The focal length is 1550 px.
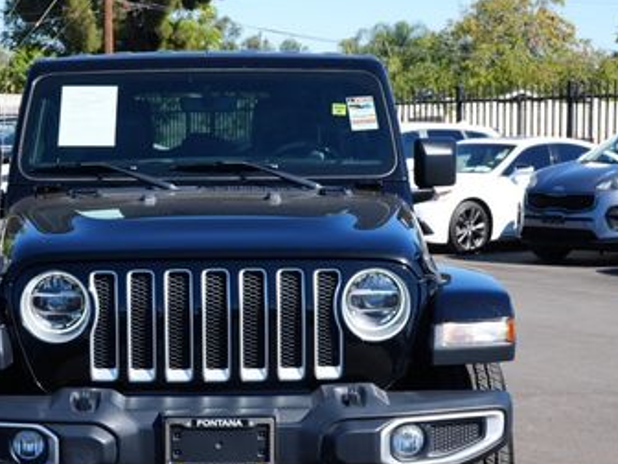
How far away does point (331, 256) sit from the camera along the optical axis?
4937 mm

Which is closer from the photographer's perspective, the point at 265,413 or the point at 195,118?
the point at 265,413

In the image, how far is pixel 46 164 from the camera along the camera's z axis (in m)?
6.36

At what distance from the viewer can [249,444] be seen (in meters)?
4.63

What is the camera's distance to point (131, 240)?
4980mm

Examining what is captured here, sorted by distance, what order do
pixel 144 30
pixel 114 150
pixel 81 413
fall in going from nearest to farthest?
pixel 81 413
pixel 114 150
pixel 144 30

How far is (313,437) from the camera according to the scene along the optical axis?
4.66m

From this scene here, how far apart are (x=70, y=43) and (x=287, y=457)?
197ft

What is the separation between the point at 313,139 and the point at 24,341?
6.37ft

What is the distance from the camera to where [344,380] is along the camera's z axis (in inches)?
196

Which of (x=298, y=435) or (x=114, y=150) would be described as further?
(x=114, y=150)

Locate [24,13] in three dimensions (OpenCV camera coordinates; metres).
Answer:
(-12.04, -9.26, 65.37)

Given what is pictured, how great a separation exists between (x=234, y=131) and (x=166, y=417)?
6.70ft

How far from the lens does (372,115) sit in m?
6.53

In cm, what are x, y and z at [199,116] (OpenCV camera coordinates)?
(-45, -48, 644)

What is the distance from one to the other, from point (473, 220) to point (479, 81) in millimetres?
49937

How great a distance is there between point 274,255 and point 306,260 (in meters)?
0.10

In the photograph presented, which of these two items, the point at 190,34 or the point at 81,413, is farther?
the point at 190,34

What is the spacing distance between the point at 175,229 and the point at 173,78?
159 cm

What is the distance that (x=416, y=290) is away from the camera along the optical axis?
507 centimetres

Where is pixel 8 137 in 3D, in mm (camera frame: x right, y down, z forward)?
(-5466, -1732, 27932)

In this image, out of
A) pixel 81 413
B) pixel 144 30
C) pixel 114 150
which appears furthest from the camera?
pixel 144 30

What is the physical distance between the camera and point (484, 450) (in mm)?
4865
